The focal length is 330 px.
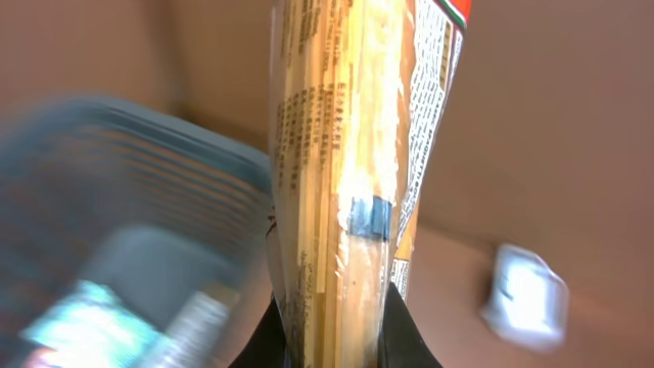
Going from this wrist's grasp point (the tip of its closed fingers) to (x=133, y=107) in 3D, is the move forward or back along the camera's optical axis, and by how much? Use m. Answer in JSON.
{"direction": "forward", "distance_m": 0.289}

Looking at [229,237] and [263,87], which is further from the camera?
[263,87]

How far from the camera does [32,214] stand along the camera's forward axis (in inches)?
14.61

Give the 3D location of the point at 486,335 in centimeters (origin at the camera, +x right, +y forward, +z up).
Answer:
(28.7, 59.9, -27.4)

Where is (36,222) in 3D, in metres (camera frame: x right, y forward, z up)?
(-0.338, 0.379, -0.043)

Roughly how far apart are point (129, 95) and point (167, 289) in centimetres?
34.9

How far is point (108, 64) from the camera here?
0.53 metres

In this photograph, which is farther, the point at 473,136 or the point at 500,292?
the point at 500,292

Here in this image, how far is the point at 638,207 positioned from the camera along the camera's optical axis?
503mm

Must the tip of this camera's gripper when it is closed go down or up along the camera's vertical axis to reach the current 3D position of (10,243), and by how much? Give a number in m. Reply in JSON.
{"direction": "down", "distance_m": 0.030}

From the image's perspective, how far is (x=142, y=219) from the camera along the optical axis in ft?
1.75

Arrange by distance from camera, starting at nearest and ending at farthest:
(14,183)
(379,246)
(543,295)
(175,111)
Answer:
(379,246) → (14,183) → (543,295) → (175,111)

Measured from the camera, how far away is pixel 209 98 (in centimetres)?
69.1

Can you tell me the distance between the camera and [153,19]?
56.6 cm

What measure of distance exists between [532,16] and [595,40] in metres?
0.07

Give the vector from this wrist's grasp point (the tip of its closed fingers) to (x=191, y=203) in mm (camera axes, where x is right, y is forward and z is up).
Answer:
(-196, 379, 7)

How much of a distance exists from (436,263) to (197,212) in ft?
1.53

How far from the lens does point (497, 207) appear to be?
60.7 cm

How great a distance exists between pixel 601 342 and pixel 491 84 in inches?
22.32

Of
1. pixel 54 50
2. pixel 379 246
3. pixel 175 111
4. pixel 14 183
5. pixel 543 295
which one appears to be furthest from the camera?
pixel 175 111

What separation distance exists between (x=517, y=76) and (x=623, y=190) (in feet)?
0.83

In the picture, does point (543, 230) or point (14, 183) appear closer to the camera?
point (14, 183)

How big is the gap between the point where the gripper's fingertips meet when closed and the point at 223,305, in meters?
0.44

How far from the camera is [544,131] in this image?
1.550 feet

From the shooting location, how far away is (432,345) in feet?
1.88

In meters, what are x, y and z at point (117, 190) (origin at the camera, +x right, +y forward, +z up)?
(-0.302, 0.468, -0.007)

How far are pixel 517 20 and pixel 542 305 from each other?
0.47m
